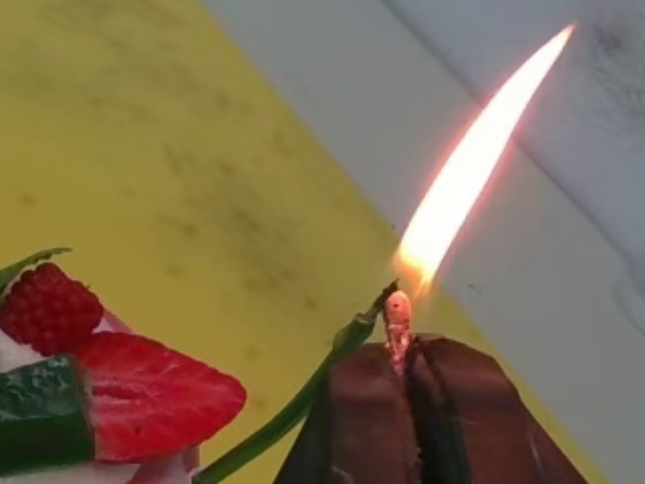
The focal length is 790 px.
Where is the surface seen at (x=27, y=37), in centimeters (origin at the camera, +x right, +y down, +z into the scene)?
(-13.7, -9.5, 37.0)

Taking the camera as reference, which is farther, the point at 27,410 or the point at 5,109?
the point at 5,109

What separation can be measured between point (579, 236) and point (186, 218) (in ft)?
1.207

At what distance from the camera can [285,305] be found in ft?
1.096

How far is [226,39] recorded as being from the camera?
47.5 centimetres

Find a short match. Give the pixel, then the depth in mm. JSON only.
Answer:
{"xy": [398, 321], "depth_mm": 112}

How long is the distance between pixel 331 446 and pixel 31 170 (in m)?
0.270

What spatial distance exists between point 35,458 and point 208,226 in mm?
210

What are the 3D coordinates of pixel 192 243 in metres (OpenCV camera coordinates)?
(-0.054, 0.001, 0.331)

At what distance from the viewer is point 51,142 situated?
0.327 m

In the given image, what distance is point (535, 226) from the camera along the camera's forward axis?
0.568 metres

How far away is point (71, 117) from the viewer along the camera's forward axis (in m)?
0.346

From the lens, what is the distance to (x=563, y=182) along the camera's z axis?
65.6cm

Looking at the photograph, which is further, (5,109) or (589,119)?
(589,119)

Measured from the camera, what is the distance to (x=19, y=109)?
0.331m

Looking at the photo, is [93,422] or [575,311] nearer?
[93,422]

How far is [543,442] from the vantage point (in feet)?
0.240

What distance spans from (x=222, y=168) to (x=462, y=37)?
0.392m
